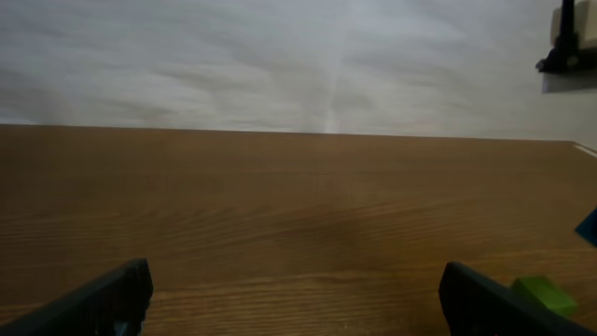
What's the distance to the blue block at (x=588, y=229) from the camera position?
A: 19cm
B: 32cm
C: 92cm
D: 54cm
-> A
